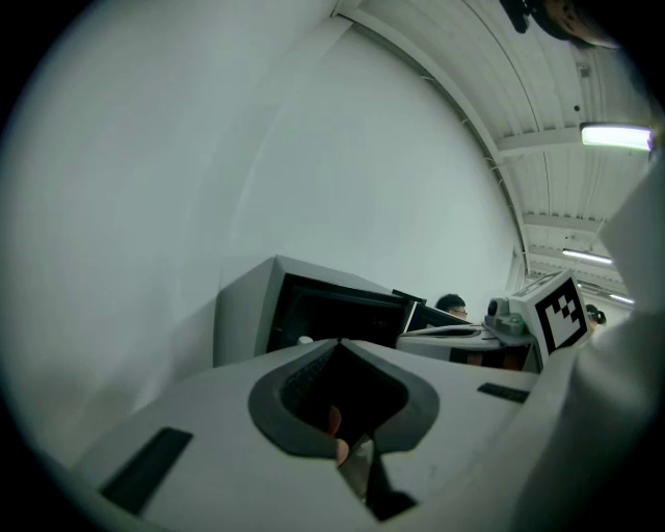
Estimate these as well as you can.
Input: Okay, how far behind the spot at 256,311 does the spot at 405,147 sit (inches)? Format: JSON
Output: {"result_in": 6.3}
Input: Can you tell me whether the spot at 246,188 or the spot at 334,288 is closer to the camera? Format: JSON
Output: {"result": "spot at 334,288"}
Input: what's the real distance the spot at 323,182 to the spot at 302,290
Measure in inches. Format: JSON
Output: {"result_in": 19.7}
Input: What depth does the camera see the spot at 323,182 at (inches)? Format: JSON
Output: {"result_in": 23.9}
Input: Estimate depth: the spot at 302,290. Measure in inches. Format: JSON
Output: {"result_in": 11.4}
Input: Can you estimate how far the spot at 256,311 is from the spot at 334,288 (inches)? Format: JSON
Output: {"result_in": 17.4}
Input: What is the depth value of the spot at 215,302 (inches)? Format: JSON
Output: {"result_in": 18.0}
